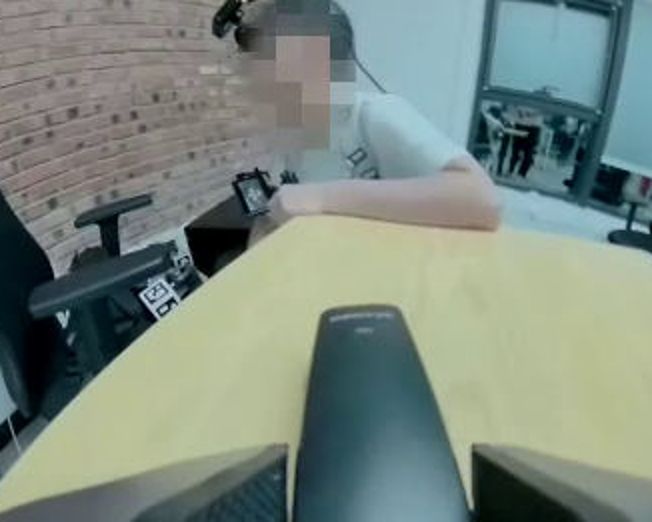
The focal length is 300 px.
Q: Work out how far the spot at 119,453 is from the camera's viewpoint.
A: about 141 mm
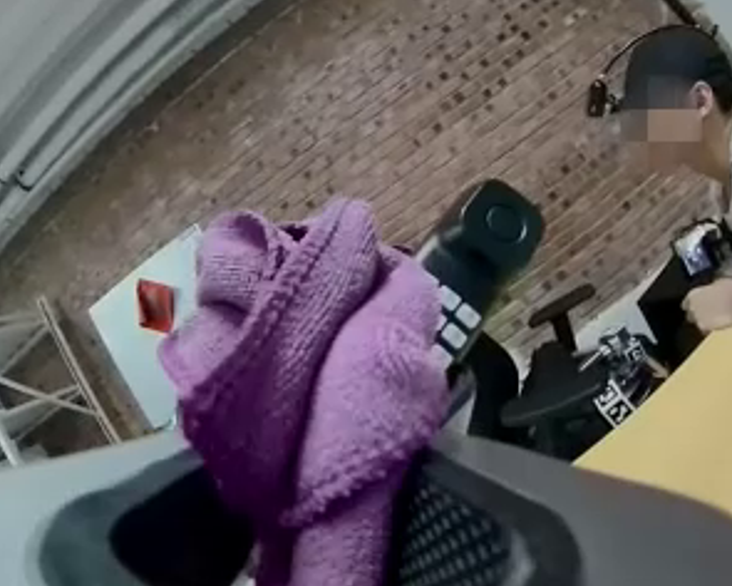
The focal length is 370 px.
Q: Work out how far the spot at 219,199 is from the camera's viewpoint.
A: about 1633 mm
